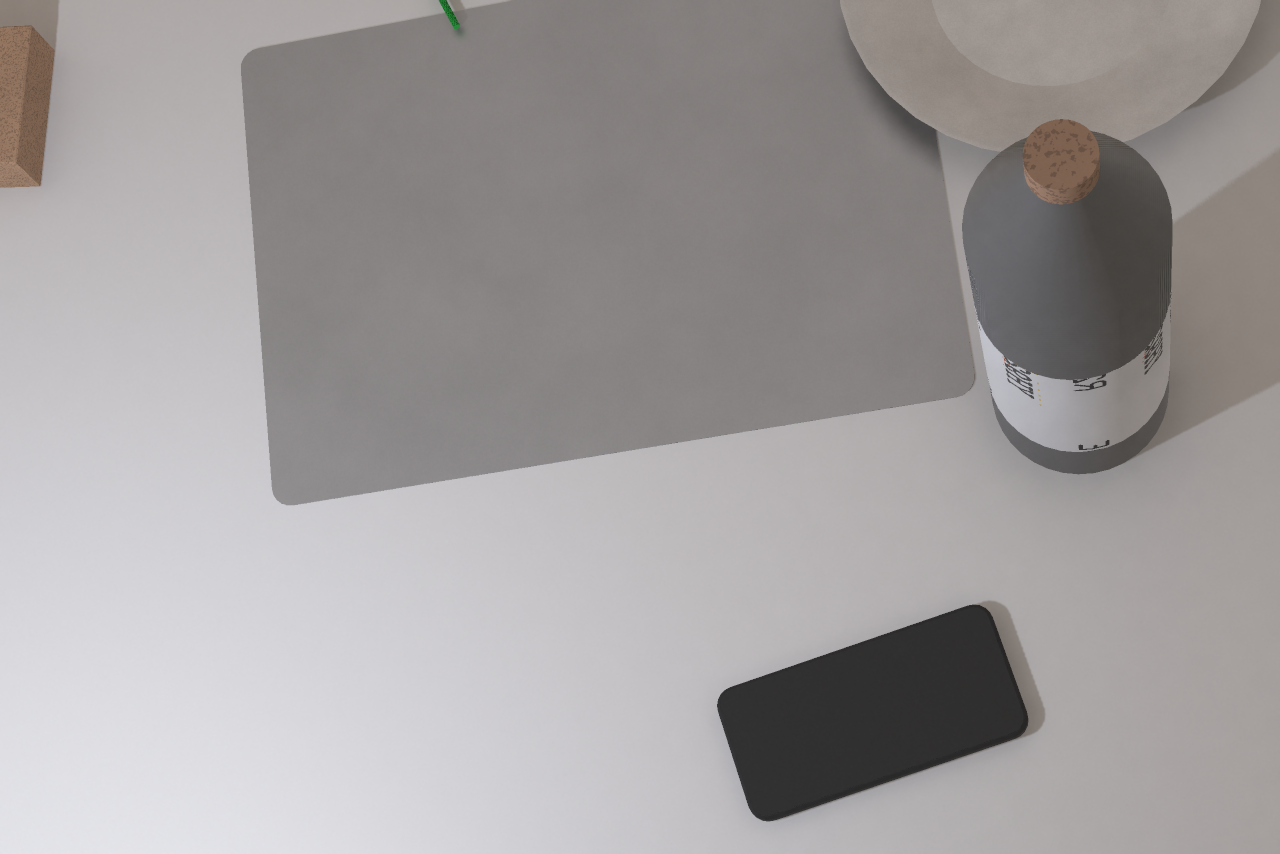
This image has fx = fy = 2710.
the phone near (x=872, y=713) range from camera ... 133 centimeters
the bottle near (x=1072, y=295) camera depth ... 112 centimeters
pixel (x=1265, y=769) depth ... 129 centimeters
